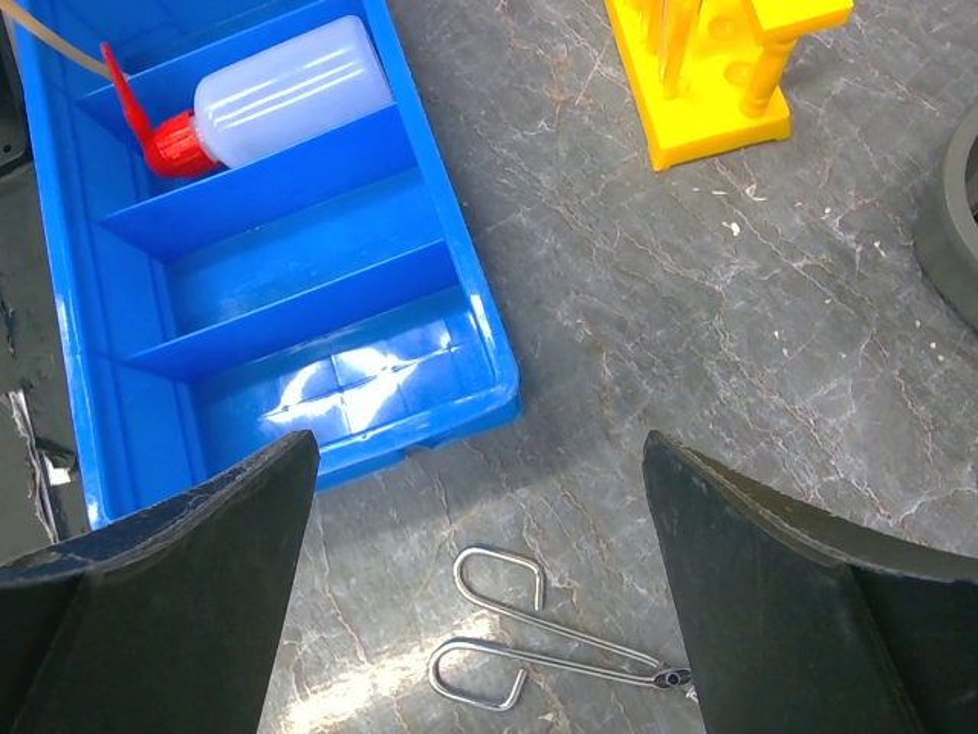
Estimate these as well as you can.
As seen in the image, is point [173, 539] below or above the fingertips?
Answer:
below
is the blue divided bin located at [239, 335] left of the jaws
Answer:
yes
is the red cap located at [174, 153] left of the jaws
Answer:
yes
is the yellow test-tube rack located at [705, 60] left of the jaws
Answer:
no
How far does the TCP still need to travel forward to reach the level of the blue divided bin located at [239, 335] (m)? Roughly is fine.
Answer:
0.14
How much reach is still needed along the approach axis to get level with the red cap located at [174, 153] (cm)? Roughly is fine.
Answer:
24
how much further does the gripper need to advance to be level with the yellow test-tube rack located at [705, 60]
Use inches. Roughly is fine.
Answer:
11
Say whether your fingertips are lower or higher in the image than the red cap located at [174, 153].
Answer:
lower
